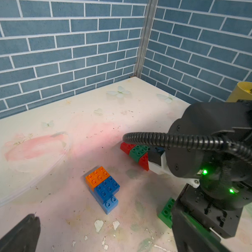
Input: Where is the light blue brick @ (110, 206) left-right relative to the gripper fingers, and how far (centimetres)?
Output: For the light blue brick @ (110, 206): 0.9 cm to the right.
Input: Where along the depth axis is the dark blue brick @ (108, 187), counting from the camera (centimetres)?
Output: It's 29.6 cm away.
Input: Depth of the light blue brick @ (110, 206) from the viewer (centimetres)?
Output: Roughly 28.2 cm.
Input: Forward distance along the approach axis, fingertips to the orange brick @ (97, 176) (centimetres)?
Output: 17.9 cm more.
